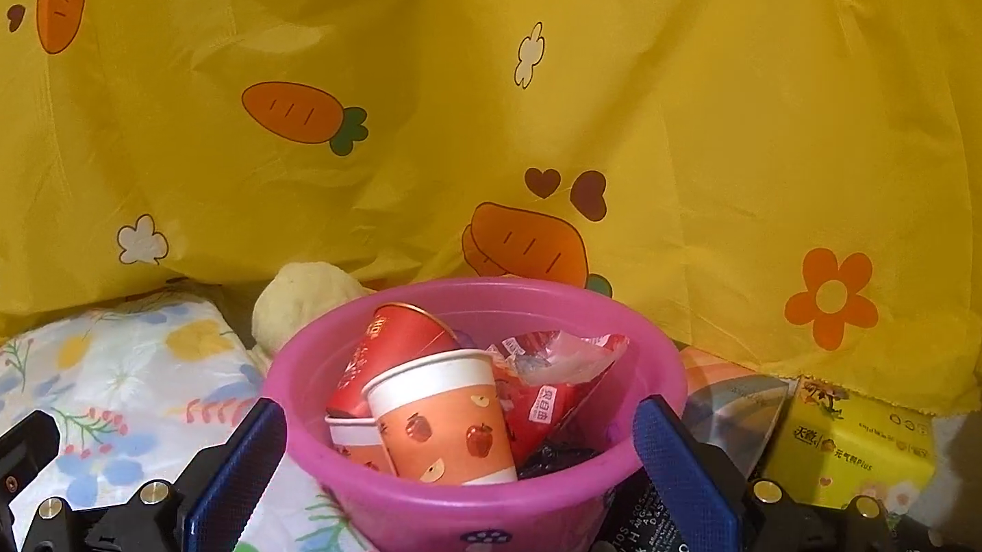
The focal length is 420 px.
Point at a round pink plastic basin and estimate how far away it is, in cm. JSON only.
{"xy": [480, 513], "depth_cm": 13.5}
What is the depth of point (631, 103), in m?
0.325
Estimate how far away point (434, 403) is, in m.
0.188
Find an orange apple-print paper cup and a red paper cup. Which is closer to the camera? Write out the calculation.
Orange apple-print paper cup: pixel (442, 432), depth ≈ 18.2 cm
Red paper cup: pixel (391, 350), depth ≈ 26.5 cm
Compare the depths: 18.2 < 26.5
Closer: orange apple-print paper cup
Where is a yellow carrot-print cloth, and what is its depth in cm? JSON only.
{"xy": [529, 46], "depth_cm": 37.7}
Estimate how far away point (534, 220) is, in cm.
44.5
